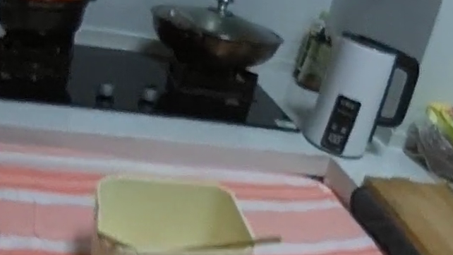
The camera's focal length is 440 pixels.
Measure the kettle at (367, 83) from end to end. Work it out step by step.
Physical size ≈ 24.3 cm
Edge pixels: (342, 156), (382, 43)
Apparent size = √((382 − 342)² + (156 − 43)²) = 120 px
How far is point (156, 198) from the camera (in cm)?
51.0
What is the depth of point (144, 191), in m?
0.501
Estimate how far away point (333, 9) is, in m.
1.309
